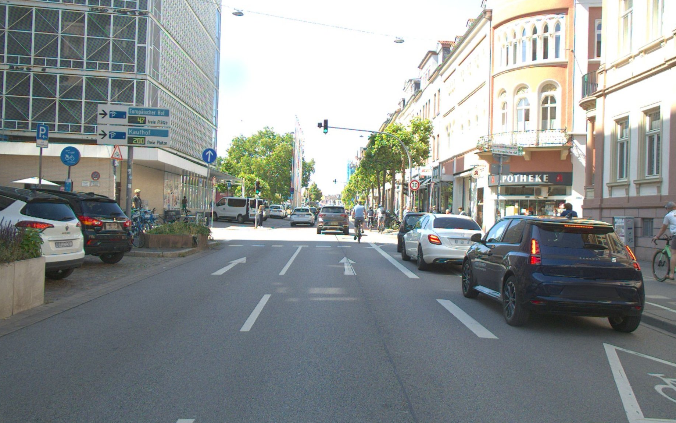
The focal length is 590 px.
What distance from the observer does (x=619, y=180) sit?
2104 centimetres

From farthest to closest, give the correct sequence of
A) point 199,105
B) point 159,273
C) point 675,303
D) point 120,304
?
point 199,105, point 159,273, point 675,303, point 120,304

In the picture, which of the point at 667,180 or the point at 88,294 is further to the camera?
the point at 667,180

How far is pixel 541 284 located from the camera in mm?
7785

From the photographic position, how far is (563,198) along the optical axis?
3456 centimetres

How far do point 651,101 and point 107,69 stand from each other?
34677mm

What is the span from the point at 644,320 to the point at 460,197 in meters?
39.5

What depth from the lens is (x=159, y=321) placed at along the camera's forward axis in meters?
7.85

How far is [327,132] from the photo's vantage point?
37.5m

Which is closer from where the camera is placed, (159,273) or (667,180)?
(159,273)

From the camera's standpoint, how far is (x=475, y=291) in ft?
34.7

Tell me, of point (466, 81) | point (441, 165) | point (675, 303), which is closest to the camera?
point (675, 303)

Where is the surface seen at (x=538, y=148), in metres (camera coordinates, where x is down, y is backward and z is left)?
(-3.44, -33.84, -11.47)

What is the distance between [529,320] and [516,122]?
2992 centimetres

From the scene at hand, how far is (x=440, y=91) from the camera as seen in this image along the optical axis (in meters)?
54.1

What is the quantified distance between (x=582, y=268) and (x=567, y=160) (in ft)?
94.1

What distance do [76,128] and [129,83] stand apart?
4.64 meters

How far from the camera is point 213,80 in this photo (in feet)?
209

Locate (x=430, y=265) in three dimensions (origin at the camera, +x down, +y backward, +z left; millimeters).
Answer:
(1444, -16481, -2567)

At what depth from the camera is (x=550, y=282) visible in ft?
25.4

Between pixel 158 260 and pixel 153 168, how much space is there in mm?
31720

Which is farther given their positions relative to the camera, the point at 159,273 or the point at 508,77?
the point at 508,77

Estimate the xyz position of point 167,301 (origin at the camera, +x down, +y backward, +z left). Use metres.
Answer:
(1.37, -9.55, 2.73)
